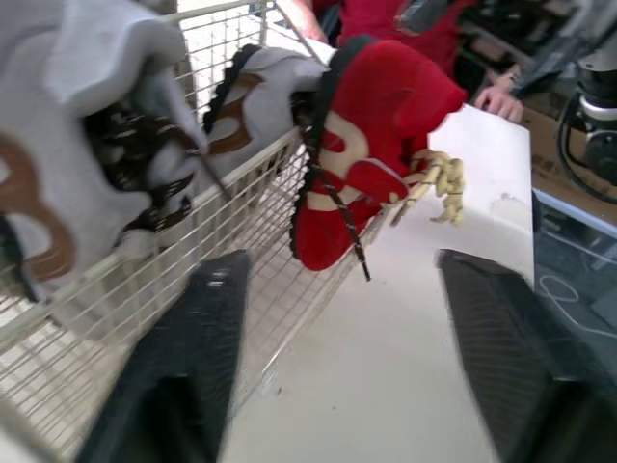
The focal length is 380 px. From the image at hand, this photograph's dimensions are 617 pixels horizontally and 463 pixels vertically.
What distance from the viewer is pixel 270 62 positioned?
0.745 feet

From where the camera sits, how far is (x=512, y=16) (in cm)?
21.5

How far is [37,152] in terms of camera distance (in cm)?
10.7

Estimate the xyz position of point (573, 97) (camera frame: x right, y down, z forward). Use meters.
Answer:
(0.239, -0.120, 0.341)

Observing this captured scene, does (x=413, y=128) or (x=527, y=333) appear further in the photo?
(x=413, y=128)

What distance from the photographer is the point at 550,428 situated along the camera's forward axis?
62 mm

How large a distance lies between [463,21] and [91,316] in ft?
0.85

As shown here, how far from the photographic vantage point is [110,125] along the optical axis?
0.390ft

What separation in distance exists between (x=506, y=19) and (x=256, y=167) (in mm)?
167

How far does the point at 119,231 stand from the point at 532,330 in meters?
0.12

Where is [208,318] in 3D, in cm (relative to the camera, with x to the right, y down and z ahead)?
(-1.8, 1.6, 6.8)

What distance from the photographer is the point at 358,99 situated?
0.19m

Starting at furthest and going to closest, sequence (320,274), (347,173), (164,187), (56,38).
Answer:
1. (320,274)
2. (347,173)
3. (164,187)
4. (56,38)

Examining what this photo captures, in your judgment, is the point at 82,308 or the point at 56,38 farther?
the point at 82,308

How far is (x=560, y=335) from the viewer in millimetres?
63

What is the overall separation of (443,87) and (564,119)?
270mm

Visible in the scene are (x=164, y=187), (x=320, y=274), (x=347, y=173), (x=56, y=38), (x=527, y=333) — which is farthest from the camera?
(x=320, y=274)

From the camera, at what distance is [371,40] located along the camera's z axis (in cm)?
19.4

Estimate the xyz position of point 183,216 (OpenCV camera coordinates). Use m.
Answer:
(-0.048, -0.006, 0.147)

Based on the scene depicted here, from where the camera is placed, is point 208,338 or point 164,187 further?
point 164,187

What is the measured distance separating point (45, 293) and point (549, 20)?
27.9 cm

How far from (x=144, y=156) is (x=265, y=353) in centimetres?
18.4

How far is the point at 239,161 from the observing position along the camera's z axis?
8.51 inches
